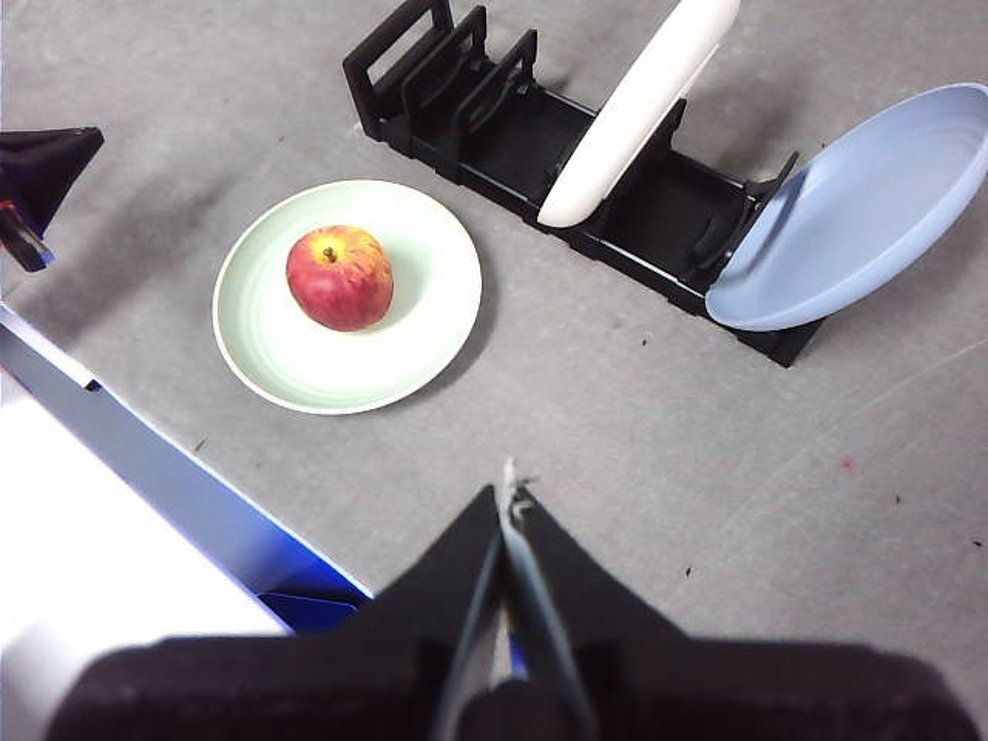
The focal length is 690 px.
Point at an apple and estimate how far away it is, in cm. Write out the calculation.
Position in the image: (337, 270)
Endpoints: (316, 228), (365, 326)
Size in the image = sqrt((365 - 316)^2 + (326 - 228)^2) = 110 px
Actual size: about 7.6 cm
Depth = focal length * actual size / size in the image = 690 * 7.6 / 110 = 47.7 cm
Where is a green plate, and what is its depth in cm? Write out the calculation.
Position in the image: (314, 369)
Endpoints: (213, 297), (479, 297)
Size in the image = 479 - 213 = 266 px
Actual size: about 19.6 cm
Depth = focal length * actual size / size in the image = 690 * 19.6 / 266 = 50.8 cm
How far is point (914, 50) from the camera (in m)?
0.614
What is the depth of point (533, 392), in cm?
50.3
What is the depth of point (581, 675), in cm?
7.1
